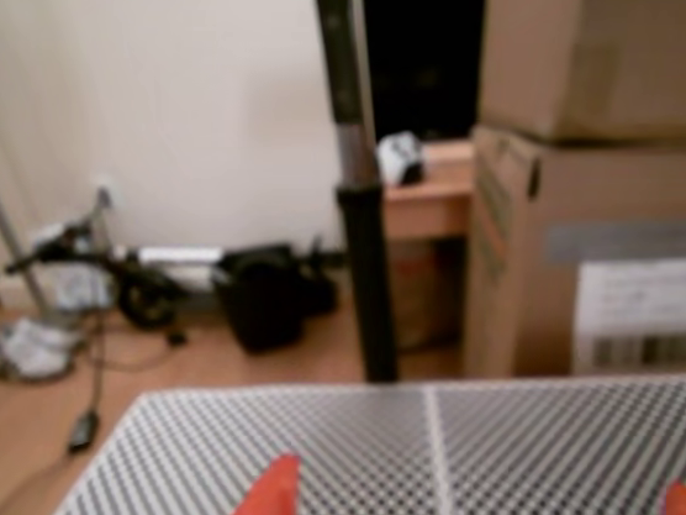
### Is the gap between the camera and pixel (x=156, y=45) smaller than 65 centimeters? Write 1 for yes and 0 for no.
0

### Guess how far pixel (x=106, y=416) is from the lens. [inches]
Pixel (x=106, y=416) sits about 43.7 inches away.

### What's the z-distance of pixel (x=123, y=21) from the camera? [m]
Roughly 1.096 meters.

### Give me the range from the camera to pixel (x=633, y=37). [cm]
Approximately 33.9 centimeters.

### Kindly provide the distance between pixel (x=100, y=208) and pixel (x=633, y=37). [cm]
That's roughly 140.6 centimeters.

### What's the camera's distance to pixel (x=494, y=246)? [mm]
Roughly 527 millimeters from the viewpoint.

